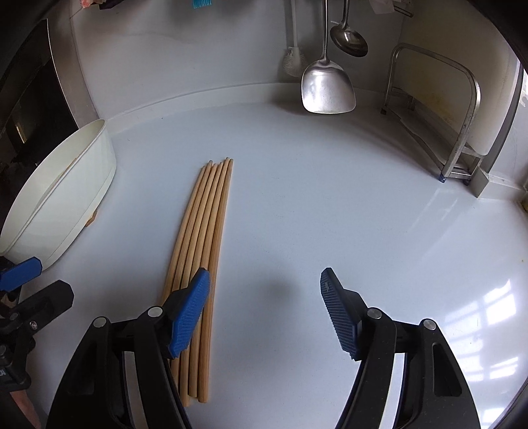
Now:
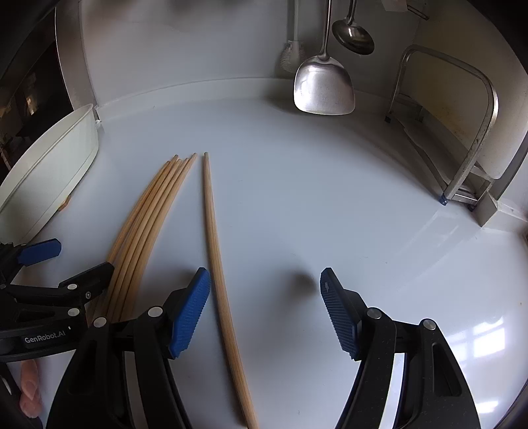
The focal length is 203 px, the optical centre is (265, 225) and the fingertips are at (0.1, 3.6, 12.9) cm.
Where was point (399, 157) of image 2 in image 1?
[398, 145]
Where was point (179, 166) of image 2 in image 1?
[215, 170]
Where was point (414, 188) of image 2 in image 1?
[414, 170]
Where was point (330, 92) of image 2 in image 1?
[333, 93]
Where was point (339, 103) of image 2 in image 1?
[342, 102]
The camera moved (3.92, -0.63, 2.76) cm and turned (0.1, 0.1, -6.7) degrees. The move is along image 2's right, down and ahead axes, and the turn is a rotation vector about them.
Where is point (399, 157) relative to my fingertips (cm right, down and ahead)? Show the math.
Match in image 1: (398, 145)
Lens distortion: too large to triangulate
Depth ≈ 21.9 cm
Right of the camera ≈ 18.1 cm
Down from the camera ≈ -9.1 cm
Offset = (right, down, depth) - fingertips = (18.1, -9.1, 21.9) - (0.1, 3.6, 12.9) = (18.0, -12.7, 9.0) cm
Between the fingers? no
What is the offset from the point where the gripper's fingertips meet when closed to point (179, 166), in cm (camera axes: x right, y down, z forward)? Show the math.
Match in image 1: (215, 170)
Lens distortion: too large to triangulate
Depth ≈ 19.3 cm
Right of the camera ≈ -9.0 cm
Down from the camera ≈ -6.1 cm
Offset = (right, down, depth) - fingertips = (-9.0, -6.1, 19.3) - (0.1, 3.6, 12.9) = (-9.1, -9.7, 6.4) cm
Between the fingers? no
